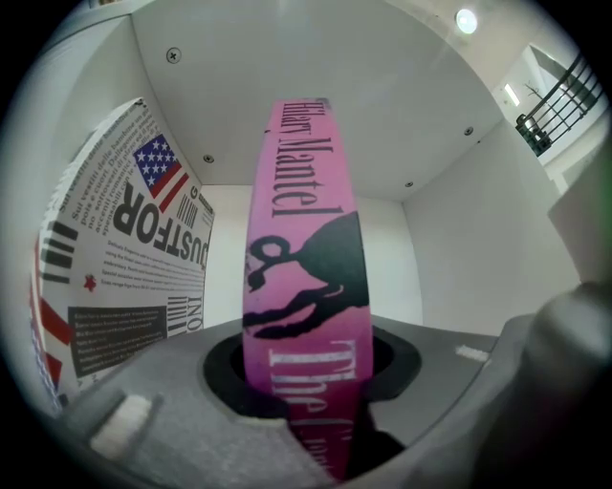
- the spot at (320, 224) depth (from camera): 6.8cm
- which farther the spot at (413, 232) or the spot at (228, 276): The spot at (413, 232)
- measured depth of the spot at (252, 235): 6.6cm
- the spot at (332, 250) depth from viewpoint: 6.5cm
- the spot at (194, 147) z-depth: 12.9cm
